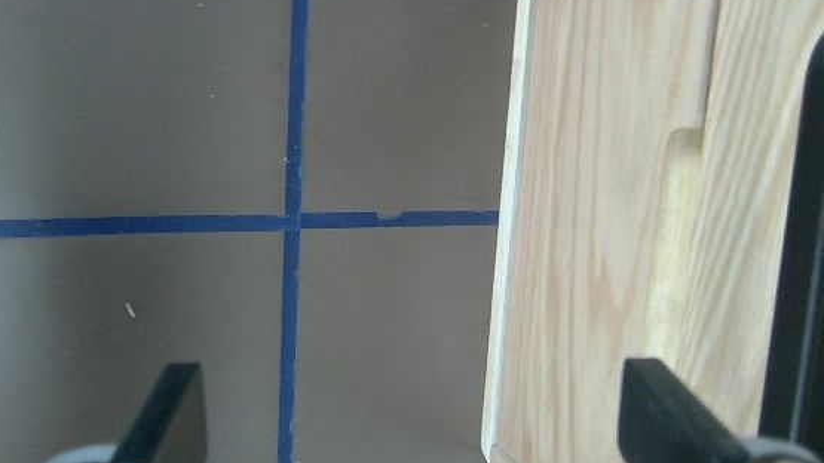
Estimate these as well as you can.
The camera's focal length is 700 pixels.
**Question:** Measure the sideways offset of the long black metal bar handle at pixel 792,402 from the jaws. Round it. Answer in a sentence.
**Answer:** The lateral move that lines the hand up with the long black metal bar handle at pixel 792,402 is 12 cm to the right.

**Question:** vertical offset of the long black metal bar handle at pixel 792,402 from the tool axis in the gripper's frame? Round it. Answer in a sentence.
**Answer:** The up/down offset of the long black metal bar handle at pixel 792,402 from the tool axis, in the gripper's frame, is 3 cm down.

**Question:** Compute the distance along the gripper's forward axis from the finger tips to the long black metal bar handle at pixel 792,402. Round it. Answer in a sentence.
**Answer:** To be level with the long black metal bar handle at pixel 792,402, the gripper must still advance 5 cm.

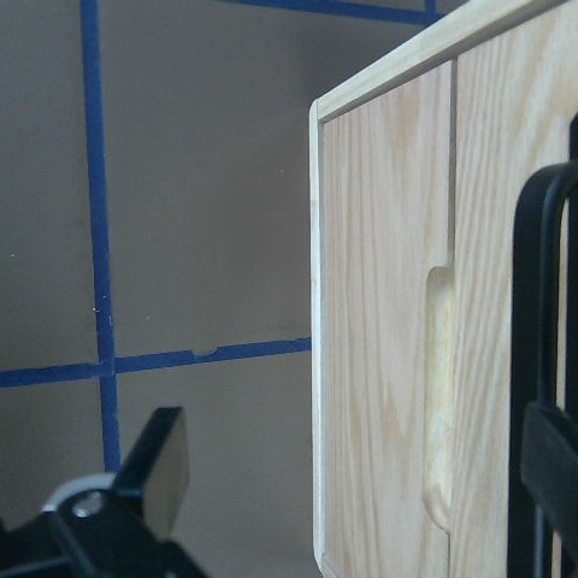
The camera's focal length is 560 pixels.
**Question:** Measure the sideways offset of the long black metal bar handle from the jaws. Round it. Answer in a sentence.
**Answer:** The lateral move that lines the hand up with the long black metal bar handle is 5 cm to the right.

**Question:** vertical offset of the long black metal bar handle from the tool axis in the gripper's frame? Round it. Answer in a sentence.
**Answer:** The up/down offset of the long black metal bar handle from the tool axis, in the gripper's frame, is 7 cm up.

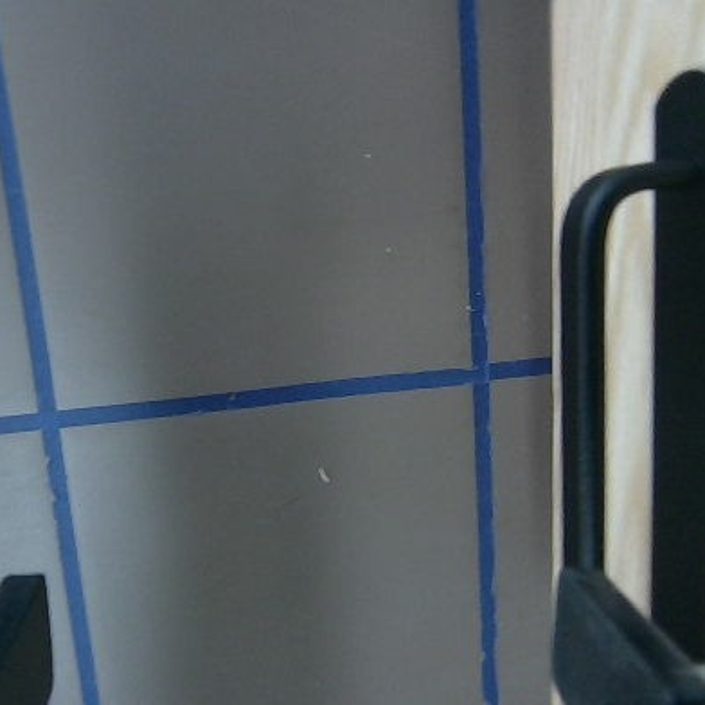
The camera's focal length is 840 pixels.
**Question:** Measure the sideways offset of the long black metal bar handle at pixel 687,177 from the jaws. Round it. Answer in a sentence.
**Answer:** The lateral move that lines the hand up with the long black metal bar handle at pixel 687,177 is 12 cm to the right.

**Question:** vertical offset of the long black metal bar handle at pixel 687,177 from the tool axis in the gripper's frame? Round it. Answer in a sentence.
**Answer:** The up/down offset of the long black metal bar handle at pixel 687,177 from the tool axis, in the gripper's frame, is 8 cm up.

